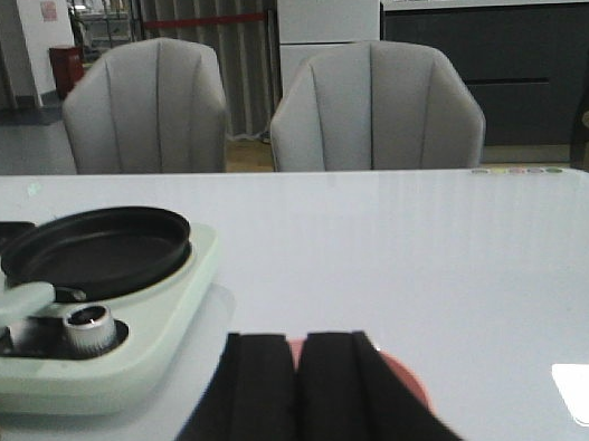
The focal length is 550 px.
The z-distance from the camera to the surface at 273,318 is 52.3 cm.
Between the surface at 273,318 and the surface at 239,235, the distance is 21.0 cm.
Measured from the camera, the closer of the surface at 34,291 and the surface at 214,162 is the surface at 34,291.
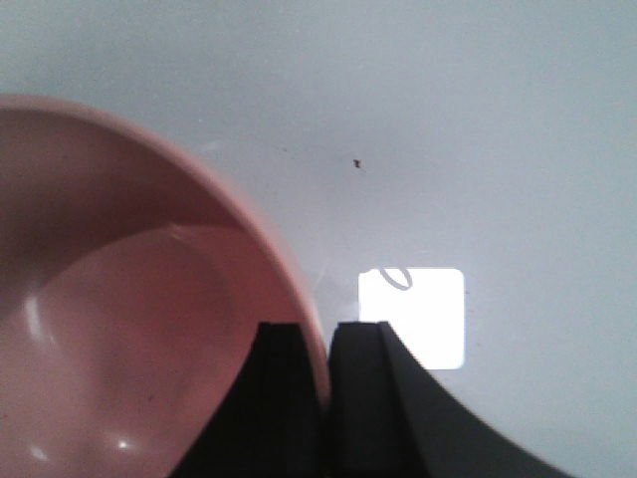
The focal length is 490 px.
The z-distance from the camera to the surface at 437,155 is 22.8 cm.
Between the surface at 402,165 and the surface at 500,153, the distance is 4.5 cm.
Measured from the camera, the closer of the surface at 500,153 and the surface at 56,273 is the surface at 56,273.
